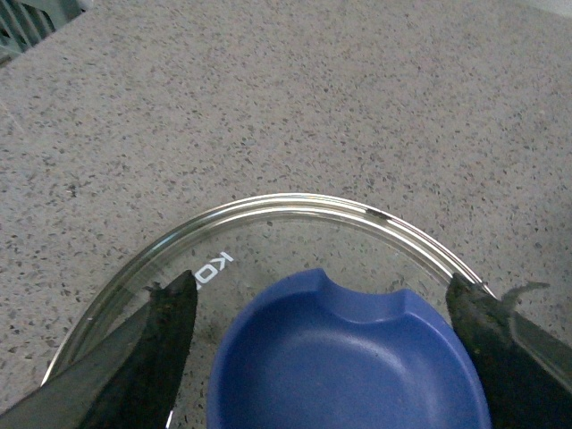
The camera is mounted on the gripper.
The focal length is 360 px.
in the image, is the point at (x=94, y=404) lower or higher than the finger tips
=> lower
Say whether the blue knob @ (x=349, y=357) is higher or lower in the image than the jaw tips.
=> lower
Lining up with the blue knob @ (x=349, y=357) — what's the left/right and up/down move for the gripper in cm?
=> right by 0.4 cm, then down by 0.0 cm
